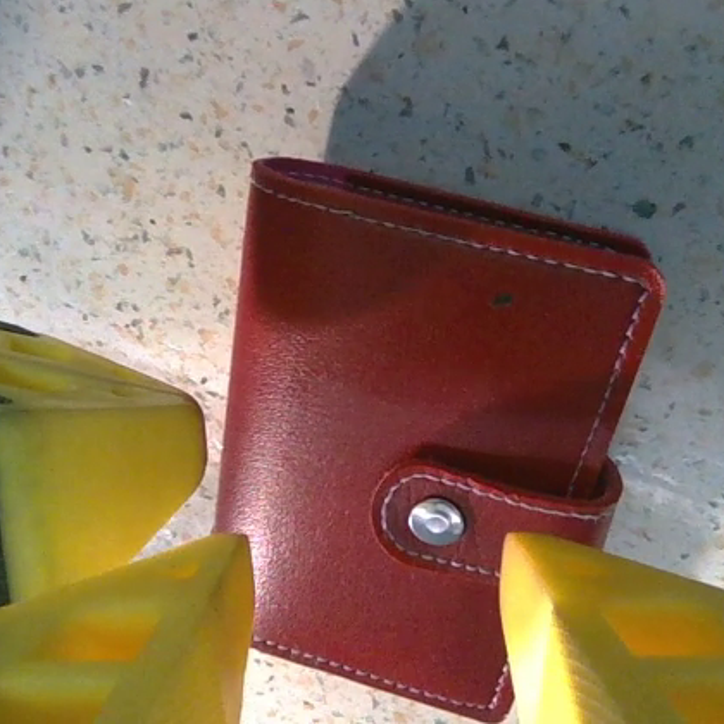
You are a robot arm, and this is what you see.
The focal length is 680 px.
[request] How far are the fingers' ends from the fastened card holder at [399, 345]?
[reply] 1.4 in, roughly.
